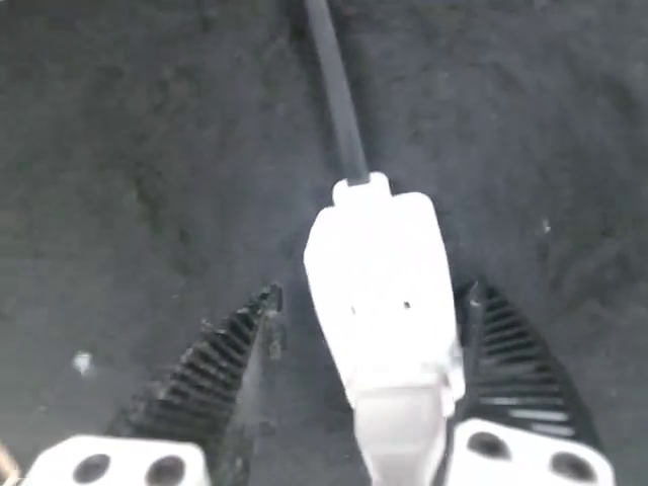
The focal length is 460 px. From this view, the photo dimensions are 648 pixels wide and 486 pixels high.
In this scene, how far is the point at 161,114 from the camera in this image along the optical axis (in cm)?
10.5

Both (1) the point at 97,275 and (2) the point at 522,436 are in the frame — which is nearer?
(2) the point at 522,436

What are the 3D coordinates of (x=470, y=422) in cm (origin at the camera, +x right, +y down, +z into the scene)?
(2.5, 3.1, 7.8)

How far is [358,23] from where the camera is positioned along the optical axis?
0.091m

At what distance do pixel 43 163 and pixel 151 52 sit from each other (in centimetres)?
4.2

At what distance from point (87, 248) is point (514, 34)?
11.5cm

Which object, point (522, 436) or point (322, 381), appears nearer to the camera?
point (522, 436)

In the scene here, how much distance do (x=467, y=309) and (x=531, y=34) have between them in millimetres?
60

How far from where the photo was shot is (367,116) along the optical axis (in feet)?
0.328

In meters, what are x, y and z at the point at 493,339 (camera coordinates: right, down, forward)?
(0.037, 0.022, 0.099)

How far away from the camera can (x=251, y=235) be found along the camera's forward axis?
0.386 feet

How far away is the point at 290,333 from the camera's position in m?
0.133

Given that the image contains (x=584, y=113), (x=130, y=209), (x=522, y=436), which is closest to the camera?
(x=522, y=436)

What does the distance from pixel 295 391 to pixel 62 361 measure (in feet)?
0.248

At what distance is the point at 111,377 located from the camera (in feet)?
0.491

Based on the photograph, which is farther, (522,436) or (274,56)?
(274,56)

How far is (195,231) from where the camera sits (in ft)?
0.390

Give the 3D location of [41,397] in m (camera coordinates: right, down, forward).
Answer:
(-0.096, 0.056, 0.159)

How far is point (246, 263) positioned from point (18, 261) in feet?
0.215

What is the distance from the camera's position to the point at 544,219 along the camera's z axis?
108 mm

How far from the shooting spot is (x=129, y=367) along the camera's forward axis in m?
0.146

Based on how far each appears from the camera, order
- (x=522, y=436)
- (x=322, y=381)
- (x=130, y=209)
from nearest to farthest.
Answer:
1. (x=522, y=436)
2. (x=130, y=209)
3. (x=322, y=381)

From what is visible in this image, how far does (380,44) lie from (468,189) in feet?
0.125
